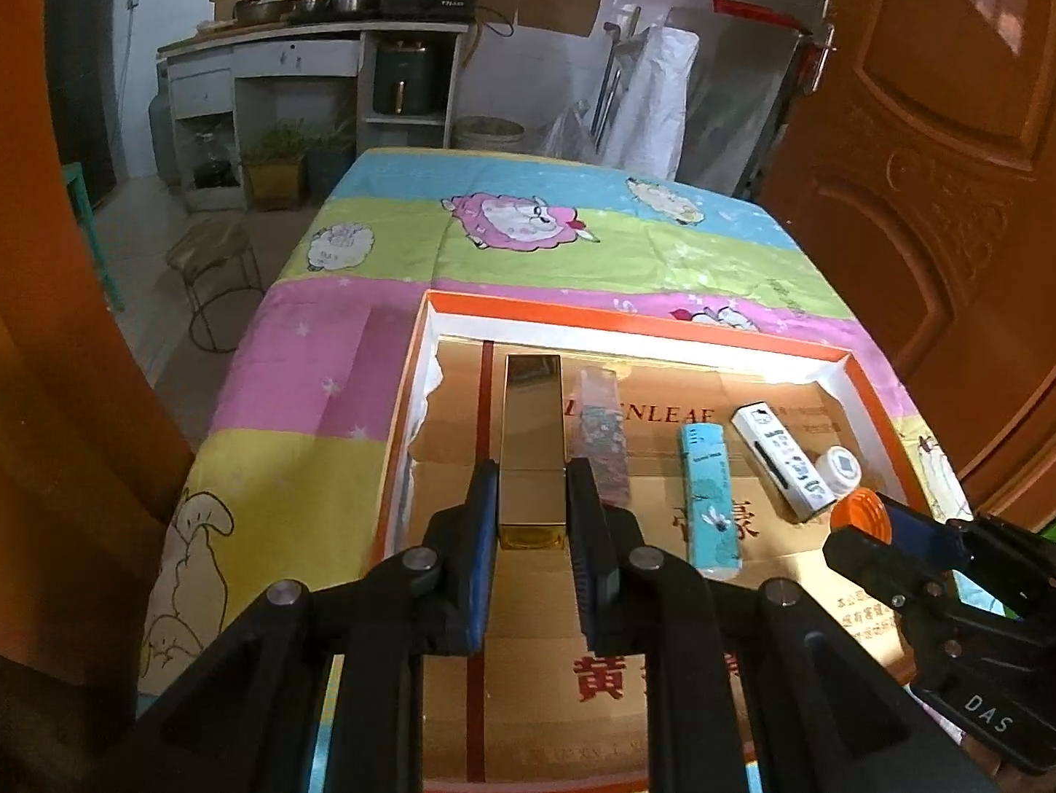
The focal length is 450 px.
<question>Toward the teal box located at (707, 496): must the long gold box located at (533, 430) shift left or right in the frame?</question>
<answer>right</answer>
<question>Fingers open to 0.043 metres. Is the long gold box located at (533, 430) too wide for them?</question>
<answer>No</answer>
<question>Ignoring left and right, is the orange-rimmed tray located at (641, 325) up or down from the teal box located at (707, 496) in the picture?</question>
<answer>up</answer>
